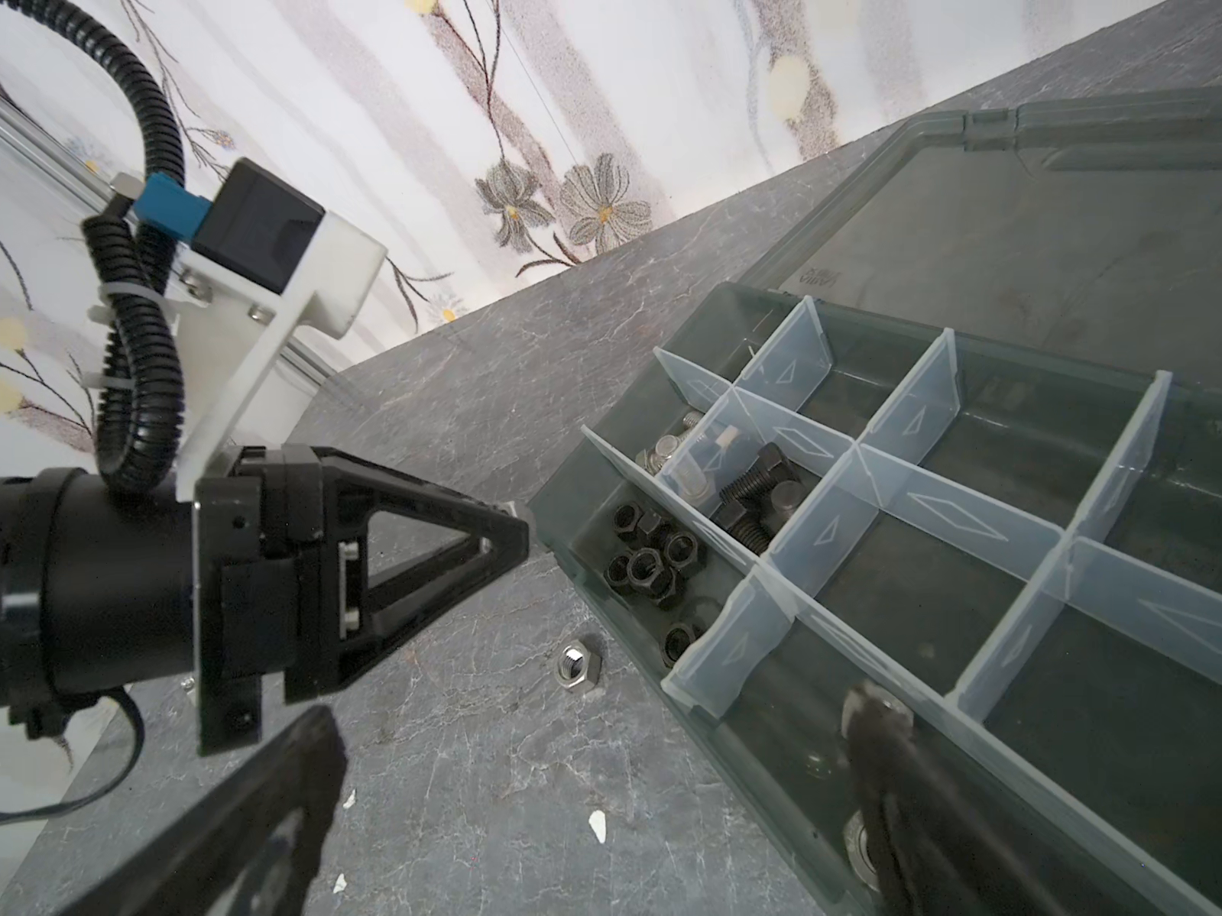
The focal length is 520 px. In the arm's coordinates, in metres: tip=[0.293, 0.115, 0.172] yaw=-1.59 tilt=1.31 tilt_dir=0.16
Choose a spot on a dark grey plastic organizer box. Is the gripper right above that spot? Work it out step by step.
Dark grey plastic organizer box: pixel (1132, 726)
Spot straight below the gripper: (790, 842)
Offset right in the image ≈ 0.105 m
Offset up in the image ≈ 0.024 m
Image right, in the arm's axes = (cos(yaw), sin(yaw)) = (cos(-1.59), sin(-1.59)) = (-0.019, -1.000)
Image up, in the arm's axes = (-sin(yaw), cos(yaw)) = (1.000, -0.019)
Move = offset right · image right + offset up · image up = 0.105 · (-0.019, -1.000) + 0.024 · (1.000, -0.019) = (0.022, -0.105) m
New position = tip + move = (0.293, 0.115) + (0.022, -0.105) = (0.315, 0.010) m
Length of the move = √(0.022² + (-0.105)²) = 0.107 m
Lined up (within 0.02 m)? 0.107 ≥ 0.02, so no
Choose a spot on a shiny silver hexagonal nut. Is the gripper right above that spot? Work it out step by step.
Shiny silver hexagonal nut: pixel (576, 665)
Spot straight below the gripper: (790, 842)
Offset right in the image ≈ -0.111 m
Offset up in the image ≈ 0.093 m
Image right, in the arm's axes = (cos(yaw), sin(yaw)) = (cos(-1.59), sin(-1.59)) = (-0.019, -1.000)
Image up, in the arm's axes = (-sin(yaw), cos(yaw)) = (1.000, -0.019)
Move = offset right · image right + offset up · image up = -0.111 · (-0.019, -1.000) + 0.093 · (1.000, -0.019) = (0.095, 0.109) m
New position = tip + move = (0.293, 0.115) + (0.095, 0.109) = (0.388, 0.224) m
Length of the move = √(0.095² + 0.109²) = 0.145 m
Lined up (within 0.02 m)? 0.145 ≥ 0.02, so no
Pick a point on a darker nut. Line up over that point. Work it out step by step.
Darker nut: pixel (622, 529)
Spot straight below the gripper: (790, 842)
Offset right in the image ≈ -0.071 m
Offset up in the image ≈ 0.161 m
Image right, in the arm's axes = (cos(yaw), sin(yaw)) = (cos(-1.59), sin(-1.59)) = (-0.019, -1.000)
Image up, in the arm's axes = (-sin(yaw), cos(yaw)) = (1.000, -0.019)
Move = offset right · image right + offset up · image up = -0.071 · (-0.019, -1.000) + 0.161 · (1.000, -0.019) = (0.162, 0.068) m
New position = tip + move = (0.293, 0.115) + (0.162, 0.068) = (0.455, 0.183) m
Length of the move = √(0.162² + 0.068²) = 0.176 m
Lined up already (within 0.02 m)? 0.176 ≥ 0.02, so no
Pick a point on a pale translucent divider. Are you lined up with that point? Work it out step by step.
Pale translucent divider: pixel (790, 367)
Spot straight below the gripper: (790, 842)
Offset right in the image ≈ 0.053 m
Offset up in the image ≈ 0.197 m
Image right, in the arm's axes = (cos(yaw), sin(yaw)) = (cos(-1.59), sin(-1.59)) = (-0.019, -1.000)
Image up, in the arm's axes = (-sin(yaw), cos(yaw)) = (1.000, -0.019)
Move = offset right · image right + offset up · image up = 0.053 · (-0.019, -1.000) + 0.197 · (1.000, -0.019) = (0.196, -0.057) m
New position = tip + move = (0.293, 0.115) + (0.196, -0.057) = (0.489, 0.058) m
Length of the move = √(0.196² + (-0.057)²) = 0.204 m
Lined up (within 0.02 m)? 0.204 ≥ 0.02, so no
